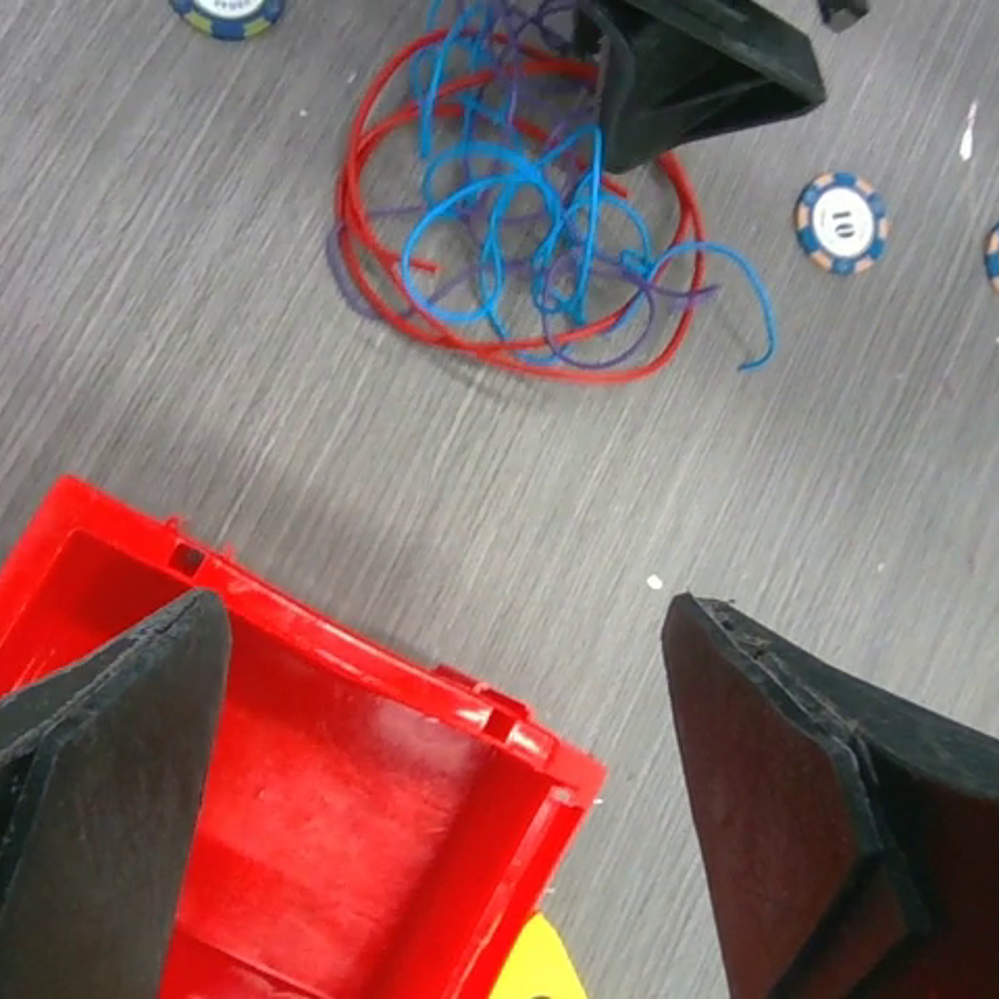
the blue-rimmed poker chip near (841, 209) lateral offset from jaws:
right: 0.148 m
forward gap from the gripper tips along the gripper's pointing direction to the blue-rimmed poker chip near (841, 209):
0.233 m
Euclidean distance to the red tray near (400, 800) from fingertips:
0.173 m
